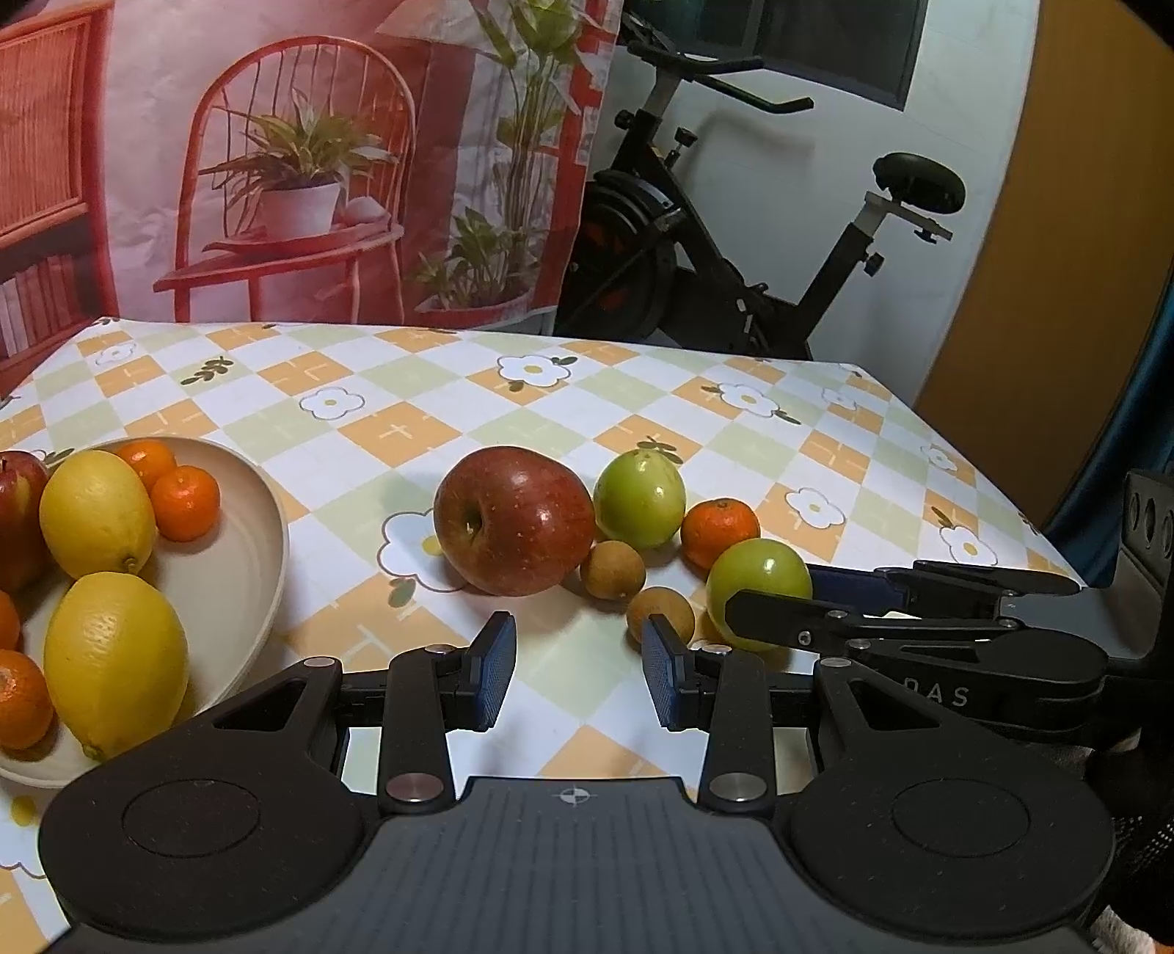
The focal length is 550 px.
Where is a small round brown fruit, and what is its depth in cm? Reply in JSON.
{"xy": [613, 568], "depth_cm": 23.0}
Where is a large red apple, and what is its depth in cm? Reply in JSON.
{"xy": [515, 518], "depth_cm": 20.2}
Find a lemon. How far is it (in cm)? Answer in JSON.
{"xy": [116, 647], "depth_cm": 11.7}
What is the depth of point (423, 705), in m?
0.08
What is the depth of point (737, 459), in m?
0.36
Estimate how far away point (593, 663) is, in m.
0.21
